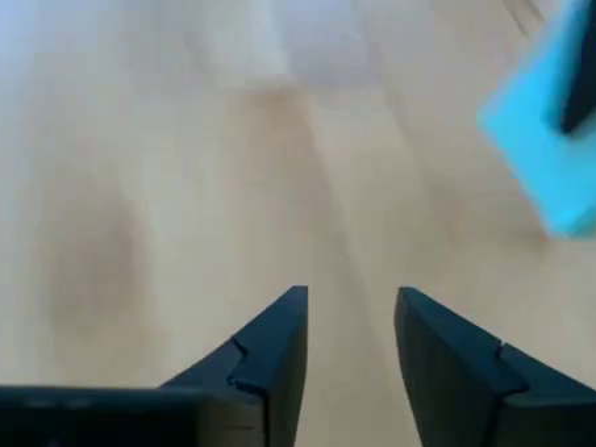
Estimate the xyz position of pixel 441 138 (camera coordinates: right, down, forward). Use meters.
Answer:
(0.076, -0.045, 0.225)

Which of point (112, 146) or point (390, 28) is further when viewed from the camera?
point (390, 28)

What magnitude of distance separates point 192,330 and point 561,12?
0.281 metres

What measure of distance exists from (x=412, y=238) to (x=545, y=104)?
0.261 ft

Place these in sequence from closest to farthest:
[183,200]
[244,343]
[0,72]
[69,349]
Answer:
1. [244,343]
2. [69,349]
3. [183,200]
4. [0,72]

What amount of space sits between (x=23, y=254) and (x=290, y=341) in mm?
184

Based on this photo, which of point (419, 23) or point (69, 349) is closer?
point (69, 349)

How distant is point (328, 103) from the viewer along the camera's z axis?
234mm

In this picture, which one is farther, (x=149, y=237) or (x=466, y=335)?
(x=149, y=237)

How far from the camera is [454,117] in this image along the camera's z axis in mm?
230

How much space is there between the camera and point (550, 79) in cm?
15.8

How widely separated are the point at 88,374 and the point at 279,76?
176mm

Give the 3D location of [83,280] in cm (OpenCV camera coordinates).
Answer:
(-9.9, 2.7, 19.9)

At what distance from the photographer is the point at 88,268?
0.658ft

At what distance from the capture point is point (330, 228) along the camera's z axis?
20.7 cm

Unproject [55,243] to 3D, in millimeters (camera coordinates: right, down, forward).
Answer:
(-115, 10, 206)

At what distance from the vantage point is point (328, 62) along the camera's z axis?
9.59 inches

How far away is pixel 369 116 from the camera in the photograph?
9.06 inches

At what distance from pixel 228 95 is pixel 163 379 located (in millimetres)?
148

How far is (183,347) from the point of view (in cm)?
18.7

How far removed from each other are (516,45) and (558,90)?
0.384 ft

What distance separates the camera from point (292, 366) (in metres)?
0.074

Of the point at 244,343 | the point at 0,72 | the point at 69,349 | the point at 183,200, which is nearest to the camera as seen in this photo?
the point at 244,343
